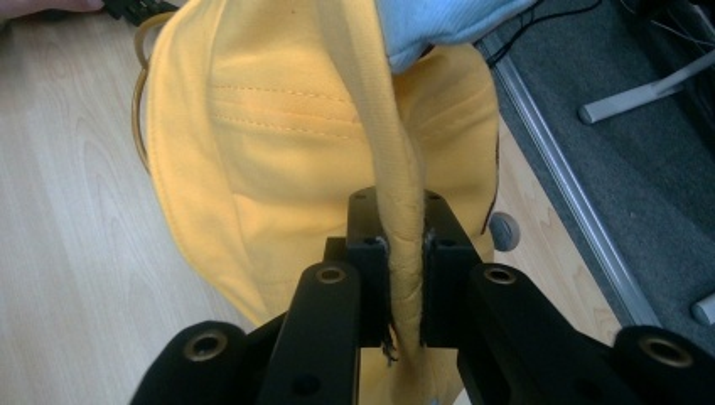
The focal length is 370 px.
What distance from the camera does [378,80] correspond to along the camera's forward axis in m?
0.077

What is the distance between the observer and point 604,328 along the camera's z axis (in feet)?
1.442

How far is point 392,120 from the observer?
0.078m

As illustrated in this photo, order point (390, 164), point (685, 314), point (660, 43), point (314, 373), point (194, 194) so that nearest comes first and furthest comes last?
point (314, 373)
point (390, 164)
point (194, 194)
point (685, 314)
point (660, 43)

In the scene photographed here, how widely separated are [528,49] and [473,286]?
1.511 metres

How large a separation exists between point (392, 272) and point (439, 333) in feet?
0.056

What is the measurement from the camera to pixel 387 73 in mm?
77

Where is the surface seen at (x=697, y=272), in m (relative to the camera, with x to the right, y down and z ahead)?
(1.143, 0.237, 1.223)

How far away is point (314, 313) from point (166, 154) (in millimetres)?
158

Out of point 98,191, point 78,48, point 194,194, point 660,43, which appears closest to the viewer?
point 194,194

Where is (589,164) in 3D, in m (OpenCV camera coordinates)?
(0.797, -0.128, 1.249)

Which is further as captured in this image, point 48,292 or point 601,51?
point 601,51

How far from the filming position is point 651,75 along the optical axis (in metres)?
1.423

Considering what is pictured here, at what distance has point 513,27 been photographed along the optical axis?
1340mm

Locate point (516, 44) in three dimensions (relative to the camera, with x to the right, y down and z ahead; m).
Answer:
(0.583, -0.573, 1.327)

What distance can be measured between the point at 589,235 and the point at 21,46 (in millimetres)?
1387

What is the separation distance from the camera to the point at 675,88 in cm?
135.4

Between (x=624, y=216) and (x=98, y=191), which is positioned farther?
(x=624, y=216)

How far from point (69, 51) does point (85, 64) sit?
0.023 metres

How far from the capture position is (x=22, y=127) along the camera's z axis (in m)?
0.370

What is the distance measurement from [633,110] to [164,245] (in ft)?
5.309

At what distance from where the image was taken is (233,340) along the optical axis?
60mm

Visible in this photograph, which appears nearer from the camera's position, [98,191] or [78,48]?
[98,191]
